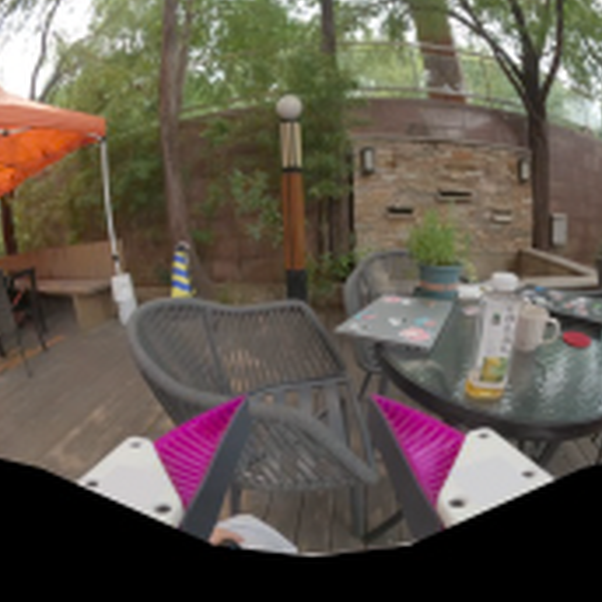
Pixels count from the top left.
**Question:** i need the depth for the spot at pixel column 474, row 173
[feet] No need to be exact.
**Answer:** 10 ft

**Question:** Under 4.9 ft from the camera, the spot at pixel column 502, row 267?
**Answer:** no

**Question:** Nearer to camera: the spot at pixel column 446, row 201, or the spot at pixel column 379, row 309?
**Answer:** the spot at pixel column 379, row 309

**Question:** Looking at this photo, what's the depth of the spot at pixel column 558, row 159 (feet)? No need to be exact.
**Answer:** 8 ft

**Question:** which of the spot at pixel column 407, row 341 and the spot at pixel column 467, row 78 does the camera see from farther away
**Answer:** the spot at pixel column 467, row 78

